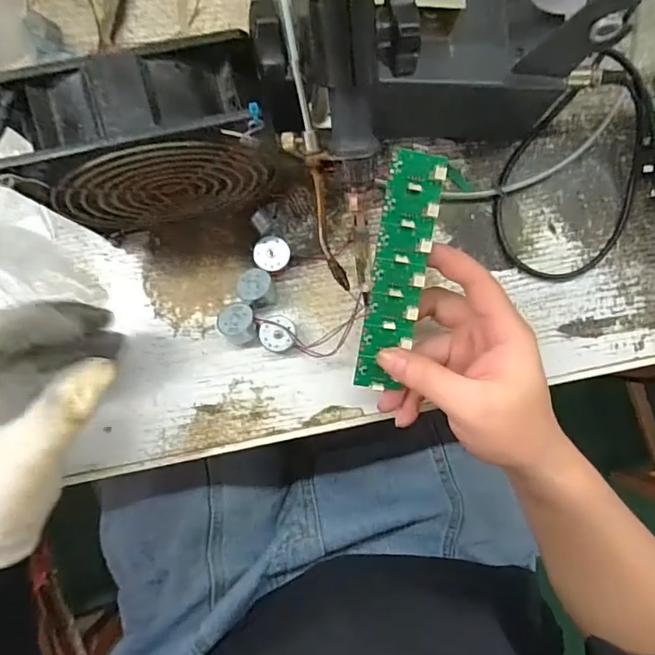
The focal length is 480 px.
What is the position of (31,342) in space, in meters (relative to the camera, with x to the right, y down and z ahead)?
(-0.143, 0.008, 0.250)

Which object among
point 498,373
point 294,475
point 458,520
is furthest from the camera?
point 294,475

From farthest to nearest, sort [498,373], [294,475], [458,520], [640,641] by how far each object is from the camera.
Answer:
1. [294,475]
2. [458,520]
3. [640,641]
4. [498,373]

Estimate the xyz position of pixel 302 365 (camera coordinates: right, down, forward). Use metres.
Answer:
(-0.016, 0.026, 0.331)

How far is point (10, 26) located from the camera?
13.09 inches

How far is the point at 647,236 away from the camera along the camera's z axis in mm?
341

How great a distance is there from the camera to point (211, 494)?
1.318ft

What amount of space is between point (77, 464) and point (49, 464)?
88mm

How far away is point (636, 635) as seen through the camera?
0.32m

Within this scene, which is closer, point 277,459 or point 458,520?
point 458,520

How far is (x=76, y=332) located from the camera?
25.6 centimetres

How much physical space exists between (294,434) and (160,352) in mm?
103

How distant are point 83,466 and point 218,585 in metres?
0.16

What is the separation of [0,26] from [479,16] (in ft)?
0.98

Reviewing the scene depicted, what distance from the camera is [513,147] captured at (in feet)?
1.13

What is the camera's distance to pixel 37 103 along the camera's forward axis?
0.727ft

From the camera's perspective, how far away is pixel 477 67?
0.906 feet

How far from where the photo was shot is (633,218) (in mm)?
341

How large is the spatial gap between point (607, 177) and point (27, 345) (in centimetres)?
38.5

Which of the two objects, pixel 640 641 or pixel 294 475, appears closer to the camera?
pixel 640 641

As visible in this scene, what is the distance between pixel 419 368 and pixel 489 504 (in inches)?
9.26

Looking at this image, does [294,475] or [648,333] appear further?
[294,475]

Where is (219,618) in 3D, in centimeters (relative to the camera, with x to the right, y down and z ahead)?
(-8.1, 22.4, 37.5)
